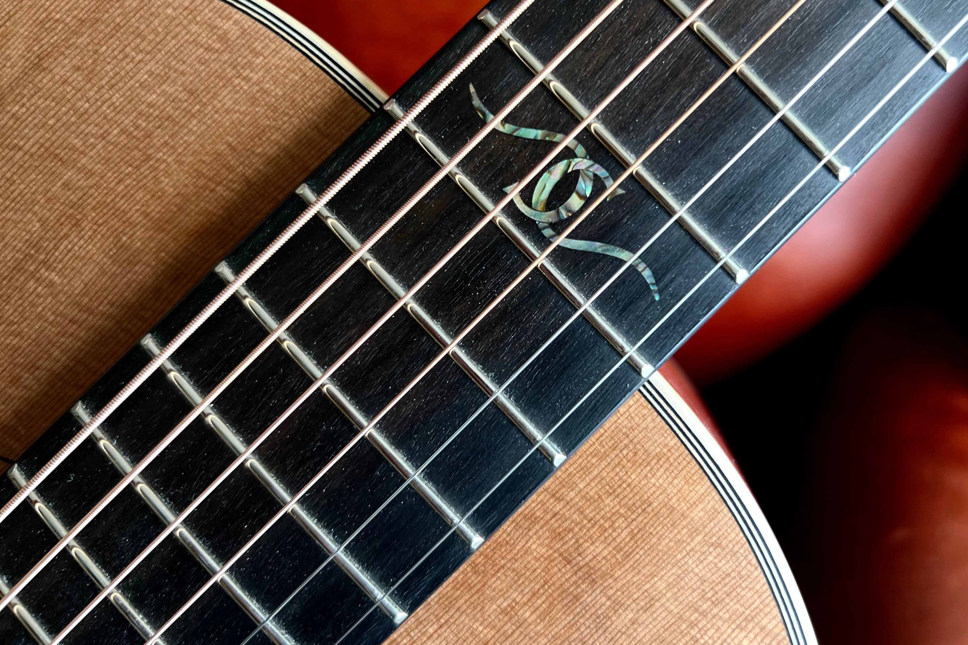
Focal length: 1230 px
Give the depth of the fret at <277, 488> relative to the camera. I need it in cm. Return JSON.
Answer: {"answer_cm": 17.9}
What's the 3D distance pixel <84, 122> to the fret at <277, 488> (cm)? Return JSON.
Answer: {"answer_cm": 6.7}
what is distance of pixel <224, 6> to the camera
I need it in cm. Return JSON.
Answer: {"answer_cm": 19.8}
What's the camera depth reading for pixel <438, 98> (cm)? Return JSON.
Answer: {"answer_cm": 18.5}
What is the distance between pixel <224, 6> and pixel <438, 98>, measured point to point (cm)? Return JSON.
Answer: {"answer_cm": 4.1}
